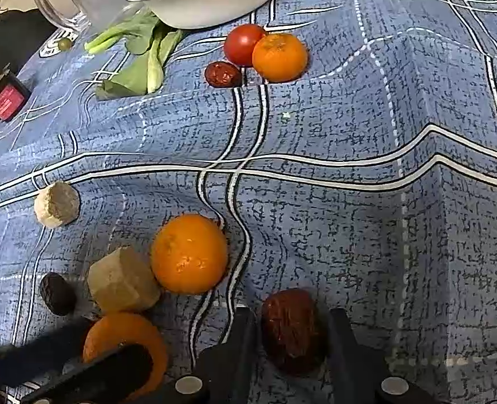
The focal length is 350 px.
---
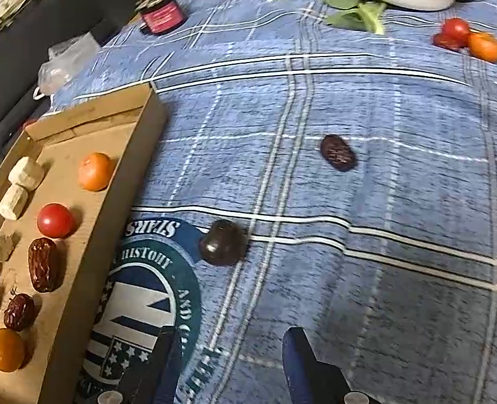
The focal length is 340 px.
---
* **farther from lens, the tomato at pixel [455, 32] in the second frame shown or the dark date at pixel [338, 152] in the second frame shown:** tomato
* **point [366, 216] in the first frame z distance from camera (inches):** 5.3
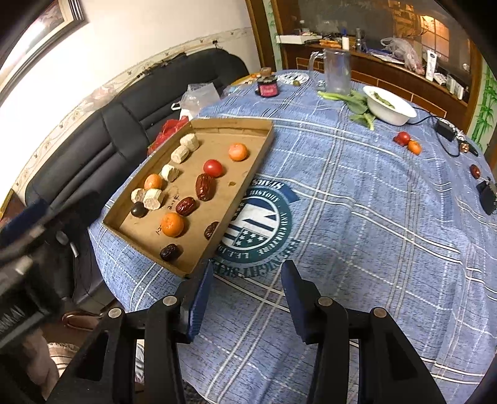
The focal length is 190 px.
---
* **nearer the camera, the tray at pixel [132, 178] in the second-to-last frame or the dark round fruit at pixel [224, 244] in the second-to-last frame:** dark round fruit
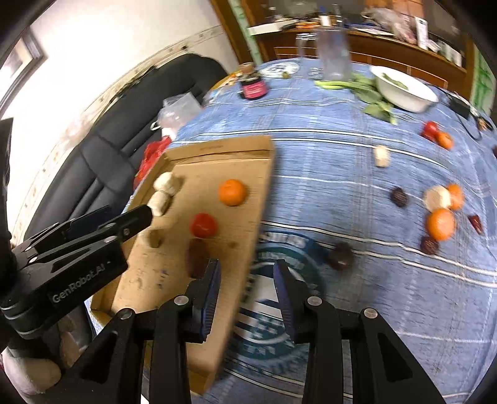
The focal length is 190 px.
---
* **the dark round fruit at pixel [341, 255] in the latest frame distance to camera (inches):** 6.1
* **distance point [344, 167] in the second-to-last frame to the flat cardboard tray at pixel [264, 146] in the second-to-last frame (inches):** 5.5
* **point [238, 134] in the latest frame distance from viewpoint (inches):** 11.6
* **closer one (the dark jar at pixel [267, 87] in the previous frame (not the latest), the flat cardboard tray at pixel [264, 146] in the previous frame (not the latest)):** flat cardboard tray
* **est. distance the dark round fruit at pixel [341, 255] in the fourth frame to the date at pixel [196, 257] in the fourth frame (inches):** 5.6
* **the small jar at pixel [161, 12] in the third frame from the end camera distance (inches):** 16.3
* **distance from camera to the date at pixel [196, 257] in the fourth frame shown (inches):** 7.6
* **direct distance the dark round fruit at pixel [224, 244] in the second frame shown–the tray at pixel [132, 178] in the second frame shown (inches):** 4.1
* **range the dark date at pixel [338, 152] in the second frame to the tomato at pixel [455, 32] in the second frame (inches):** 7.7
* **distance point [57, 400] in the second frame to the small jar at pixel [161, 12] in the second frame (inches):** 18.6
